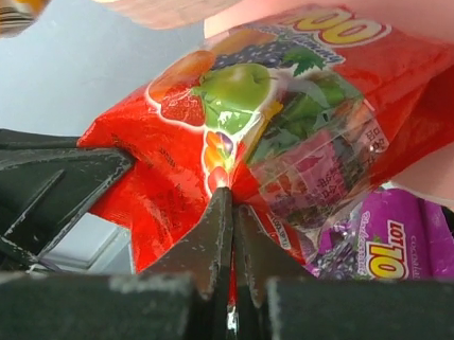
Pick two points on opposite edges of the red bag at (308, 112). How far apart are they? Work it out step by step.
True size ≈ 16.2 cm
Edge pixels: (131, 238), (416, 37)
Apparent size = √((416 - 131)² + (238 - 37)²) = 349 px
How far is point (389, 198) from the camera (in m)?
0.36
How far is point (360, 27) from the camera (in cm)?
18.6
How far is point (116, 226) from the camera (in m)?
0.82
